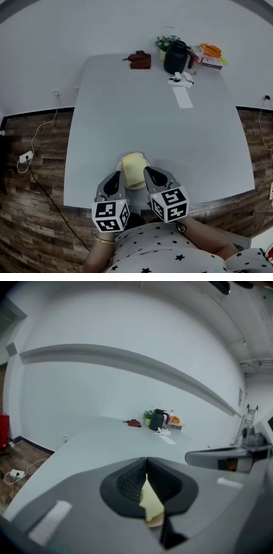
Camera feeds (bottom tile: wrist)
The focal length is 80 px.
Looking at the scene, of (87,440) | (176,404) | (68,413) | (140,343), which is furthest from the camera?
(176,404)

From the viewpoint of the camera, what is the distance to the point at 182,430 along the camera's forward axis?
1.093 meters

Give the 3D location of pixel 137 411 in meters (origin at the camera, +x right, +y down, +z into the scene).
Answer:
(0.009, -0.071, 0.922)

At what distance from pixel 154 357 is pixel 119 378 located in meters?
0.430

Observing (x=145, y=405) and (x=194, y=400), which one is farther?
(x=194, y=400)

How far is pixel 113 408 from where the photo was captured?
0.873m

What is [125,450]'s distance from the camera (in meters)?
0.358

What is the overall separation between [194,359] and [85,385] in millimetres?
1362

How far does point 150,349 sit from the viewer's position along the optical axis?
66.7cm

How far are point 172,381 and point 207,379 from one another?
0.560m

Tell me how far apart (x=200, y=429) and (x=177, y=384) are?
914 mm

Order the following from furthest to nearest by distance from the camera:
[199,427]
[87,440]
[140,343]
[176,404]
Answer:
[199,427], [176,404], [140,343], [87,440]

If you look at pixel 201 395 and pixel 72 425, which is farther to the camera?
pixel 201 395

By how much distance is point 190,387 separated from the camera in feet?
3.216

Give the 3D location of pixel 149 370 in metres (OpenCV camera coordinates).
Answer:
(0.146, -0.553, 0.851)

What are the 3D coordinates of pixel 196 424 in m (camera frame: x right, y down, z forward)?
(1.005, 0.122, 1.130)

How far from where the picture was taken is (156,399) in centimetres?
93.3

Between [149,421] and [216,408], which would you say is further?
[216,408]

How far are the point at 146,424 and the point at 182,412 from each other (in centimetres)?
57.9

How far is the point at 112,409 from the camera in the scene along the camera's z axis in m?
0.874

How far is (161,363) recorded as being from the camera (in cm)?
73.5

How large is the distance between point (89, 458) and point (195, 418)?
1.402 metres

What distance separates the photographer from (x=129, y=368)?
812mm
